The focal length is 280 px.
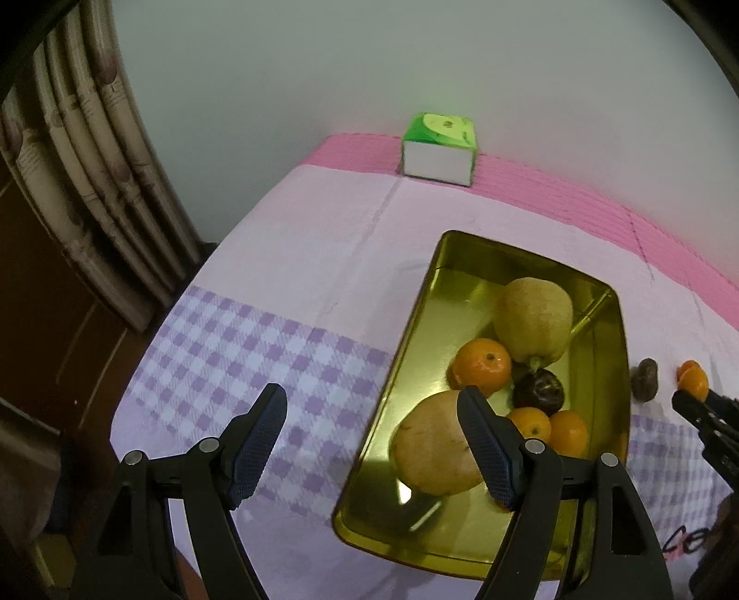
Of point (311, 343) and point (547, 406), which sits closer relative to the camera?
point (547, 406)

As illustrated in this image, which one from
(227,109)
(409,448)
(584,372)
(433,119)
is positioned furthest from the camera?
(227,109)

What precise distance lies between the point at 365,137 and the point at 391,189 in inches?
7.19

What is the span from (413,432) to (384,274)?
5.94 inches

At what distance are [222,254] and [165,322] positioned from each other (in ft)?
0.33

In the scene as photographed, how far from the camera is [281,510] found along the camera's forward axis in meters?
0.15

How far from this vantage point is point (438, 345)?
8.49 inches

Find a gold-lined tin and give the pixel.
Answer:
(407, 351)

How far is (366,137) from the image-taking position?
0.43 m

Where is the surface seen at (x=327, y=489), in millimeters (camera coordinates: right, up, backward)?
(-29, -117, -162)

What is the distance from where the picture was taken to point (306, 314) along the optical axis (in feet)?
0.78

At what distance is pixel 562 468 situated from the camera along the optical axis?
5.8cm

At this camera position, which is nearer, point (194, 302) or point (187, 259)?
point (194, 302)

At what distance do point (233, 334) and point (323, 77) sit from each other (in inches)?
17.72

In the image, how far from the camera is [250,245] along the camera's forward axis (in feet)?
0.94

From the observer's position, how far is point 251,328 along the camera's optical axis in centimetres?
23.0

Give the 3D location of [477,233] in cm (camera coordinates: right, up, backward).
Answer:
(11.8, 8.8, -28.6)

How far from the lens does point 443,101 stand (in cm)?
34.7
